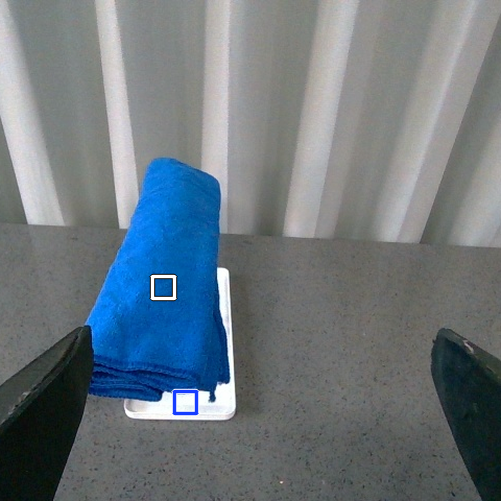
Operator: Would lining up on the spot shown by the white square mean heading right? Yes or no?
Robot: no
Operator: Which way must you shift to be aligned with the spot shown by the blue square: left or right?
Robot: left
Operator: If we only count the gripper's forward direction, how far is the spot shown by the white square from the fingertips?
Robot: roughly 20.3 centimetres
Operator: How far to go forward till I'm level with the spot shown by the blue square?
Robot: roughly 20.6 centimetres
